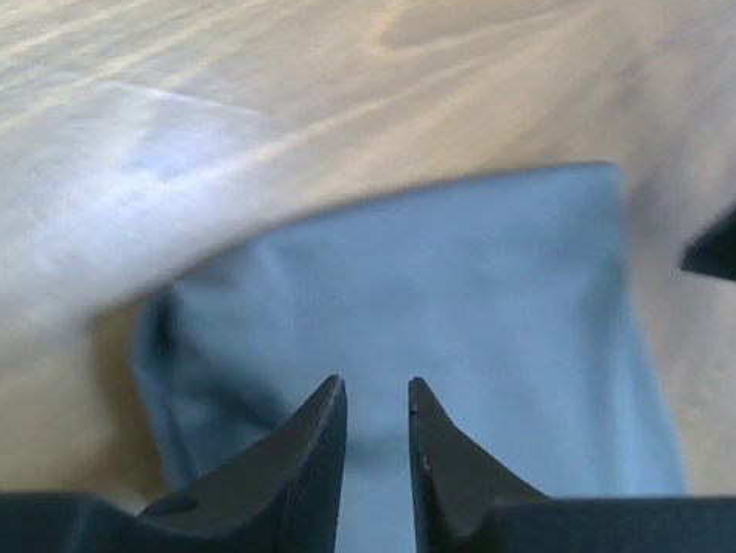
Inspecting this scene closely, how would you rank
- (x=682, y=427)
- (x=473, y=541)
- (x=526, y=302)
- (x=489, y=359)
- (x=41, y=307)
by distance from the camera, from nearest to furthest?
1. (x=473, y=541)
2. (x=41, y=307)
3. (x=489, y=359)
4. (x=526, y=302)
5. (x=682, y=427)

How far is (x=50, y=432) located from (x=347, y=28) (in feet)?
0.53

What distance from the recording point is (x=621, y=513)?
0.03m

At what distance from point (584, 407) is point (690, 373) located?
0.414ft

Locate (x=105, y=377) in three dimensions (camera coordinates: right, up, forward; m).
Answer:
(-0.068, -0.027, 0.160)

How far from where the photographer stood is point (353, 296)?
0.21 metres

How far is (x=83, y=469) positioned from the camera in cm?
15.5

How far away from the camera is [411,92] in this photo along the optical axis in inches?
9.36

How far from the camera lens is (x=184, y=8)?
0.600ft

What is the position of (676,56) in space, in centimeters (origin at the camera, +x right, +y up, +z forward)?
(20.0, 14.2, 39.1)

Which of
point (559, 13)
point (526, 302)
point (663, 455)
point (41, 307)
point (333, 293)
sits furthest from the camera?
point (663, 455)

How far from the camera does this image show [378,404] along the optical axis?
0.22 metres

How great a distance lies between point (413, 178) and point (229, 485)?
171mm

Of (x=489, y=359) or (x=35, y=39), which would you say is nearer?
(x=35, y=39)

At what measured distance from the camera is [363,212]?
8.52 inches

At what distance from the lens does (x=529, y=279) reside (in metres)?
0.28

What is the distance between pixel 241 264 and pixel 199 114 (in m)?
0.04

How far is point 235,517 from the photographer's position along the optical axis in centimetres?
6.5

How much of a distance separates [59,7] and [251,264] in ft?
0.27

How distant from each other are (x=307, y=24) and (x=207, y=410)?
13.0 centimetres

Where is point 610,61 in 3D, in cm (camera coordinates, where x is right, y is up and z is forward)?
(13.5, 11.9, 33.6)

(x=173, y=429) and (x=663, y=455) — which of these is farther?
(x=663, y=455)

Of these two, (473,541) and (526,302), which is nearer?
(473,541)
